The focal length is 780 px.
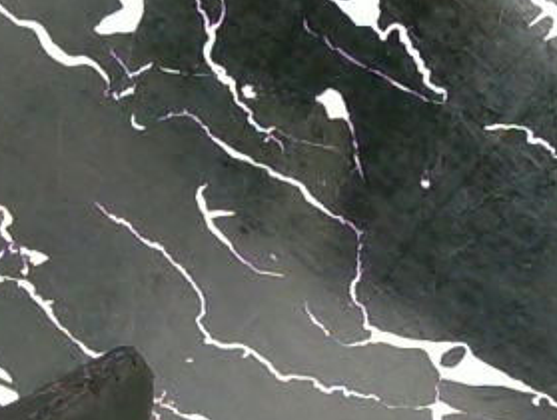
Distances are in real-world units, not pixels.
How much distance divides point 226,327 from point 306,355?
0.068ft

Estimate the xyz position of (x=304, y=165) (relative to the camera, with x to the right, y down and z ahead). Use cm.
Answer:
(0.6, -1.0, 17.4)

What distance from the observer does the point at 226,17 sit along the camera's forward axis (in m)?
0.168

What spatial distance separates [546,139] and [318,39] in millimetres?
52

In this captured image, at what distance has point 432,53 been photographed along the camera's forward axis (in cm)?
15.9

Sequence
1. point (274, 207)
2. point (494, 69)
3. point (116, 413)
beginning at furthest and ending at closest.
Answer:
1. point (274, 207)
2. point (494, 69)
3. point (116, 413)

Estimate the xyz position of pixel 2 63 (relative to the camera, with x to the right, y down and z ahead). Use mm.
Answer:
(-59, -32, 183)

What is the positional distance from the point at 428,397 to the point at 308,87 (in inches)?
3.16

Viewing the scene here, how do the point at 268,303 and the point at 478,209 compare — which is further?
the point at 268,303

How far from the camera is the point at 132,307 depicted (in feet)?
0.649

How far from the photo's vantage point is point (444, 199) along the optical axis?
0.169 meters

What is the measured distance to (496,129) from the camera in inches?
6.35

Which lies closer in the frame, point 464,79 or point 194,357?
point 464,79

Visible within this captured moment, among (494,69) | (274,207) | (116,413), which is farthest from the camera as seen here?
(274,207)

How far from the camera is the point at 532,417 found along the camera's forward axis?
0.182 m

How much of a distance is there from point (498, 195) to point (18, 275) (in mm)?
119

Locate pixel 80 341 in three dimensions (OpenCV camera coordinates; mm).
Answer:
(-50, 34, 205)

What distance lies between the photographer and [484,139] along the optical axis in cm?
16.3

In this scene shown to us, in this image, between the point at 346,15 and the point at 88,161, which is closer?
the point at 346,15

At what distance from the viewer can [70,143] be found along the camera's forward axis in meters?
0.186

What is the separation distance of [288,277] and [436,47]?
6.3 cm

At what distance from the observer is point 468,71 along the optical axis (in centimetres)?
15.9

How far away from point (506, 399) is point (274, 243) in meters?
0.068
